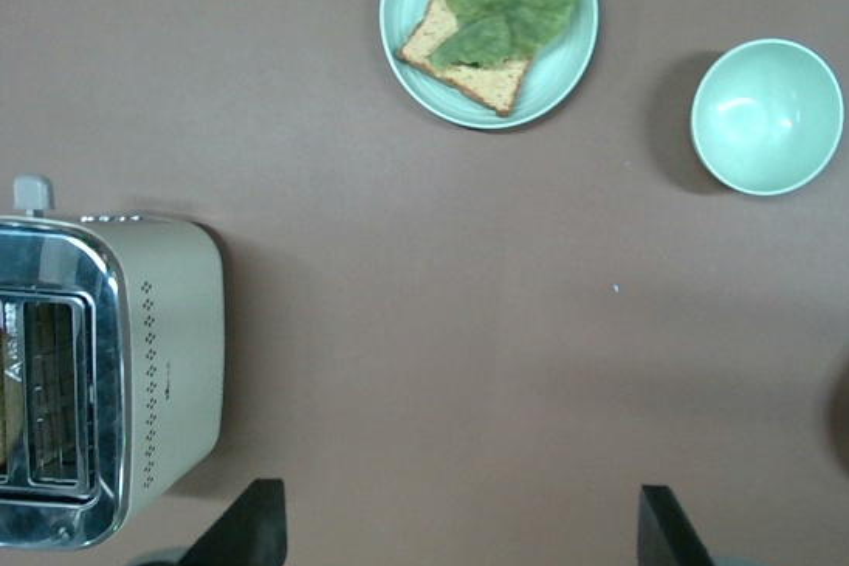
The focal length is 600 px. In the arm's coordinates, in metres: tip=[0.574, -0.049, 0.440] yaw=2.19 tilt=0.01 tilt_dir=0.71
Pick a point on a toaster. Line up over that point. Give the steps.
Toaster: at (112, 298)
Going straight down, the gripper lands at: (490, 310)
Gap right in the image: about -0.268 m
Gap up in the image: about 0.036 m
Image right, in the arm's axes = (cos(yaw), sin(yaw)) = (cos(2.19), sin(2.19)) = (-0.580, 0.814)
Image up, in the arm's axes = (-sin(yaw), cos(yaw)) = (-0.814, -0.580)
Move = gap right * image right + gap up * image up = -0.268 * (-0.580, 0.814) + 0.036 * (-0.814, -0.580) = (0.126, -0.239) m
Target = tip + move = (0.574, -0.049) + (0.126, -0.239) = (0.700, -0.288) m
Distance to move = sqrt(0.126^2 + (-0.239)^2) = 0.270 m
Lined up before moving (within 0.02 m)? 0.270 >= 0.02, so no
